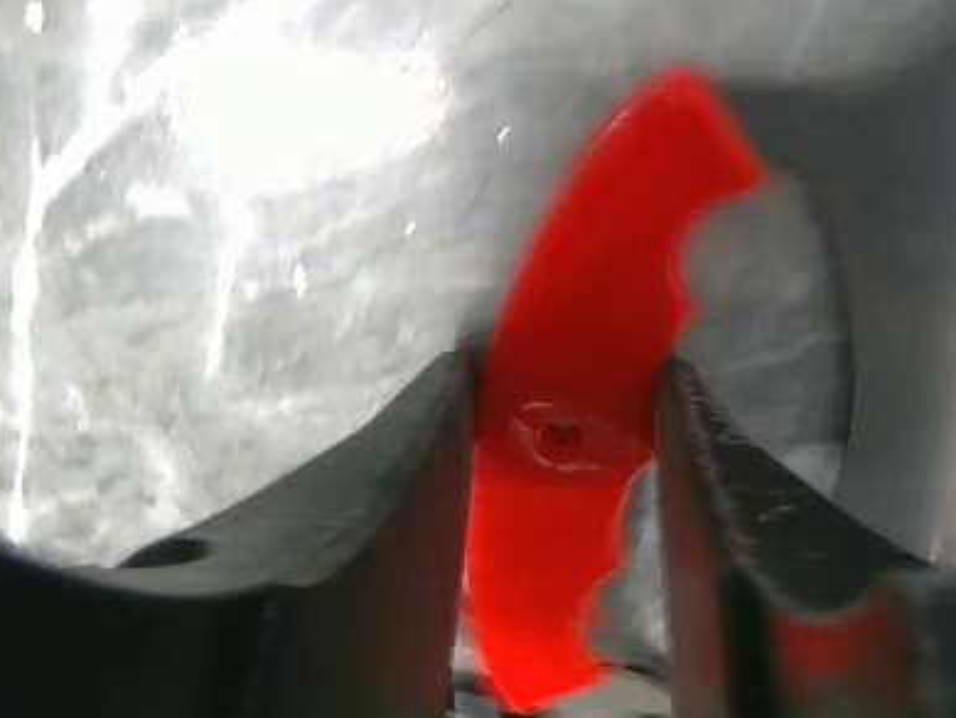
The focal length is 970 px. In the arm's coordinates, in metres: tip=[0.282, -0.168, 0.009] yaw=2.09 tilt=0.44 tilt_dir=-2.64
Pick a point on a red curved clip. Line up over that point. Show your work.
Red curved clip: pixel (598, 303)
Where the gripper would land: (570, 373)
Error right in the picture ≈ 0.004 m
Error up in the picture ≈ 0.014 m
Picture right, in the arm's axes = (cos(yaw), sin(yaw)) = (cos(2.09), sin(2.09)) = (-0.496, 0.868)
Picture up, in the arm's axes = (-sin(yaw), cos(yaw)) = (-0.868, -0.496)
Move = error right × picture right + error up × picture up = 0.004 × (-0.496, 0.868) + 0.014 × (-0.868, -0.496) = (-0.014, -0.003) m
New position = tip + move = (0.282, -0.168) + (-0.014, -0.003) = (0.268, -0.171) m
Length of the move = √((-0.014)² + (-0.003)²) = 0.014 m
Lined up already (within 0.02 m)? 0.014 < 0.02, so yes
